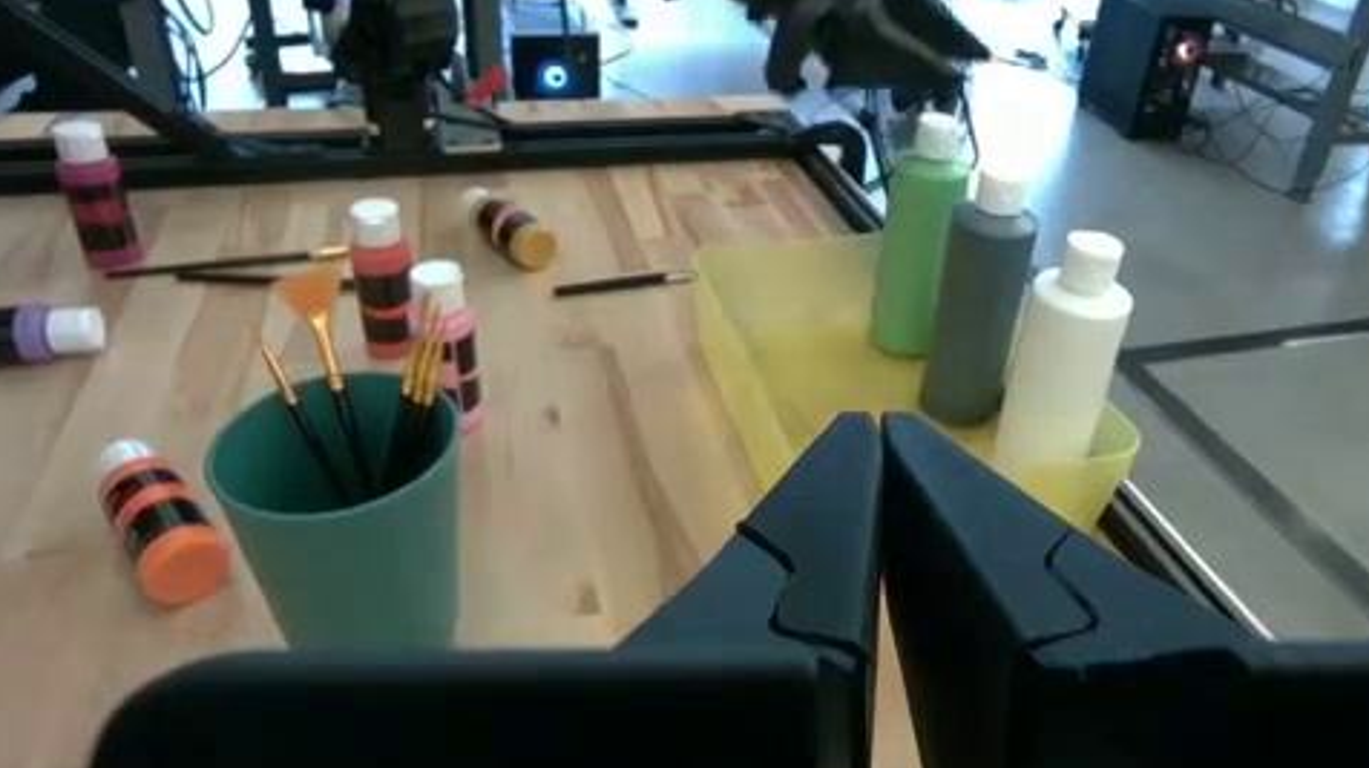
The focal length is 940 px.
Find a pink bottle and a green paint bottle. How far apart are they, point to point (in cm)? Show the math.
Pink bottle: at (87, 168), depth ≈ 61.6 cm
Green paint bottle: at (933, 174), depth ≈ 58.2 cm
Difference across the image ≈ 55.6 cm
Depth difference = 61.6 - 58.2 = 3.4 cm
Straight-line distance = √(difference across the image² + depth difference²) = √(55.6² + 3.4²) = 55.7 cm
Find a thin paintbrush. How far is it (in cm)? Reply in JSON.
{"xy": [300, 418], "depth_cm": 35.9}
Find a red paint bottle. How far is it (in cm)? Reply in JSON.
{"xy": [383, 251], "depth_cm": 55.7}
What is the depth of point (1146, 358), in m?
2.256
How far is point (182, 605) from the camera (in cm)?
41.7
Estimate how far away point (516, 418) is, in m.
0.553
